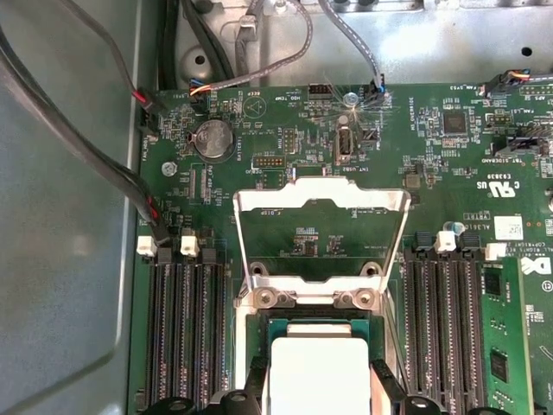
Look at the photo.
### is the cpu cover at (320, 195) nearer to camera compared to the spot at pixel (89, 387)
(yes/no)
yes

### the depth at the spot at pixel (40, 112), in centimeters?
Estimated at 9.4 cm.

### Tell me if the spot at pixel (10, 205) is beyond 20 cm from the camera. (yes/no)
no

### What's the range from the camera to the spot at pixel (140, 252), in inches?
The camera is 6.1 in from the spot at pixel (140, 252).

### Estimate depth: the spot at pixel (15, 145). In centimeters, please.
10.3 cm, roughly.

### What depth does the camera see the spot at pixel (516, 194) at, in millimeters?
Close to 166 mm.

